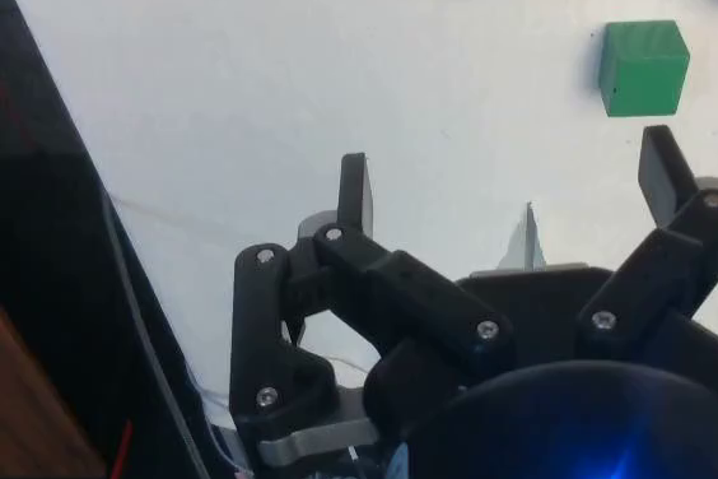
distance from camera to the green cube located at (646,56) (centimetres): 53.6
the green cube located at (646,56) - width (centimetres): 6.1
